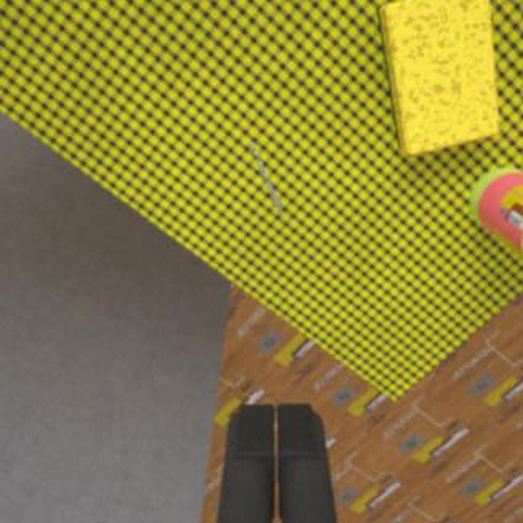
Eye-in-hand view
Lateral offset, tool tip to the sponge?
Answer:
10.1 cm right
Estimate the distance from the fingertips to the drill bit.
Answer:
24.2 cm
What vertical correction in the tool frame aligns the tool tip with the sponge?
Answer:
8.8 cm up
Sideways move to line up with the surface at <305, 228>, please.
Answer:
2.4 cm right
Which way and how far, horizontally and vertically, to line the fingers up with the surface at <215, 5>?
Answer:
3.6 cm left, then 12.4 cm up
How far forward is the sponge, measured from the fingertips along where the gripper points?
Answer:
21.6 cm
